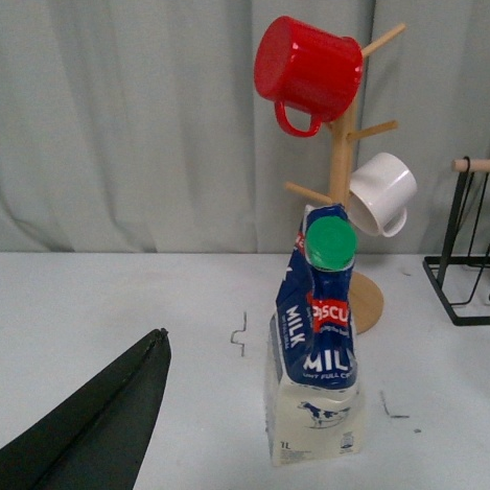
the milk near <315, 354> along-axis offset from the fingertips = 4.4 inches.
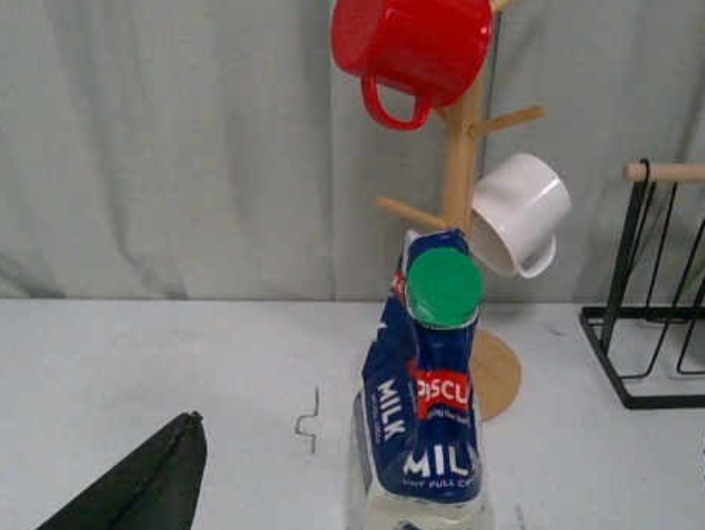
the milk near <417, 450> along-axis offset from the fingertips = 4.4 inches.
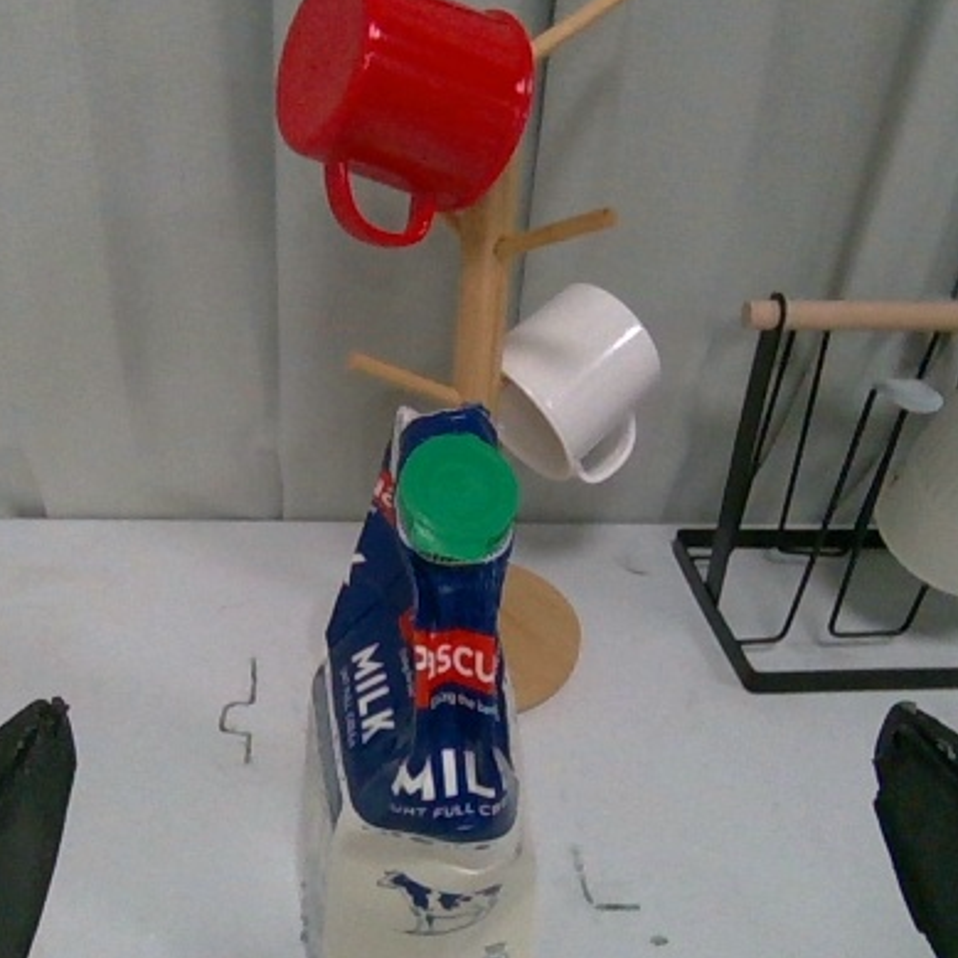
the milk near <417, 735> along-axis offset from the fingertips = 4.5 inches.
